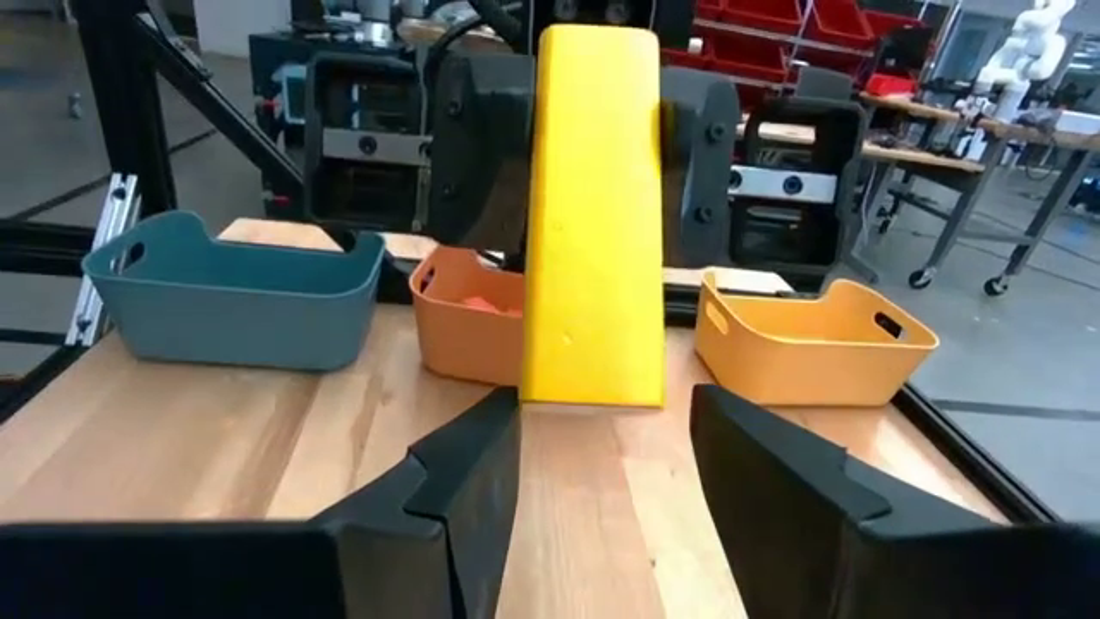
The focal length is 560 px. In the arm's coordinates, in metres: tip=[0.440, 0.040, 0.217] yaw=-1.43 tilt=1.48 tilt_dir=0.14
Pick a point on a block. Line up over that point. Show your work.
Block: at (595, 215)
Spot straight below the gripper: (606, 406)
Gap right in the image: about -0.005 m
Gap up in the image: about 0.021 m
Image right, in the arm's axes = (cos(yaw), sin(yaw)) = (cos(-1.43), sin(-1.43)) = (0.140, -0.990)
Image up, in the arm's axes = (-sin(yaw), cos(yaw)) = (0.990, 0.140)
Move = gap right * image right + gap up * image up = -0.005 * (0.140, -0.990) + 0.021 * (0.990, 0.140) = (0.020, 0.008) m
New position = tip + move = (0.440, 0.040) + (0.020, 0.008) = (0.460, 0.048) m
Distance to move = sqrt(0.020^2 + 0.008^2) = 0.022 m
Lined up before moving (within 0.02 m)? 0.022 >= 0.02, so no
